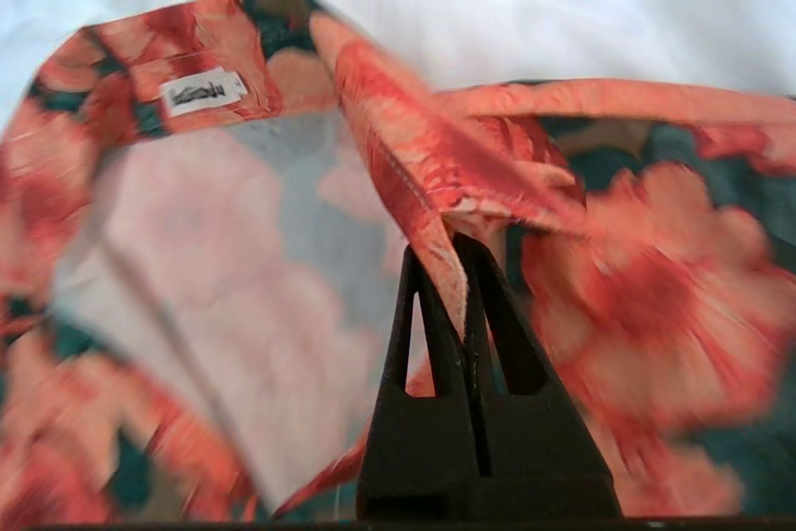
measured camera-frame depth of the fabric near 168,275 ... 230 mm.
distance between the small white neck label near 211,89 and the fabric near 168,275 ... 96 mm.
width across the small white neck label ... 17 mm.
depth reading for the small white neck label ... 239 mm.
